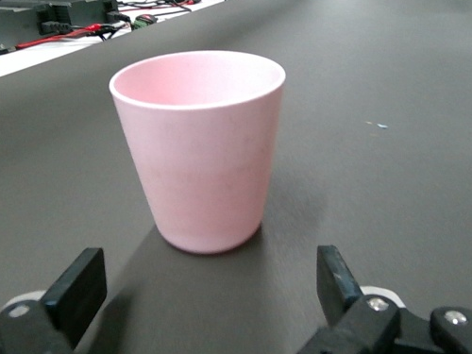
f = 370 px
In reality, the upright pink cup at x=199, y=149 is 62 millimeters wide.
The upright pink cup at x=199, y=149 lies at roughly 137 millimeters from the camera.
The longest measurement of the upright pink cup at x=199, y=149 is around 99 millimeters.
